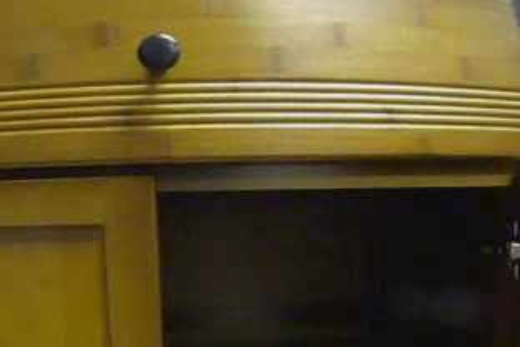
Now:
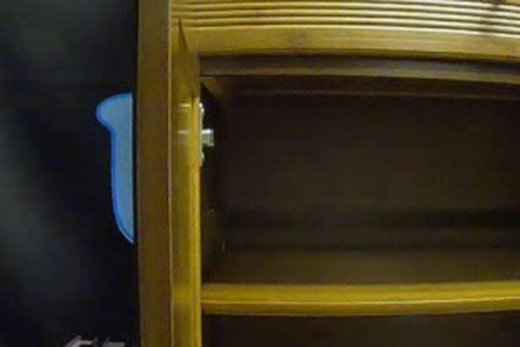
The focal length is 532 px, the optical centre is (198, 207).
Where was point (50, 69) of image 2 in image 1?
out of view
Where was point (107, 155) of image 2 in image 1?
out of view
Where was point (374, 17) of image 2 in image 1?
out of view
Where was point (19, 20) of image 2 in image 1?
out of view
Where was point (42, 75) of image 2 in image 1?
out of view
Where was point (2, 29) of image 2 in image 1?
out of view
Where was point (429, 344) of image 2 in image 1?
out of view
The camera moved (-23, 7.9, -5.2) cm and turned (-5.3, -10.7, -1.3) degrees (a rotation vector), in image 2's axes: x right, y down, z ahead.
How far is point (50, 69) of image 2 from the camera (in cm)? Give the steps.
In image 1: out of view, so can't triangulate
Depth ~ 87.7 cm
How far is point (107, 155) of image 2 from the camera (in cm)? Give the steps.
In image 1: out of view, so can't triangulate
Depth ~ 88.3 cm
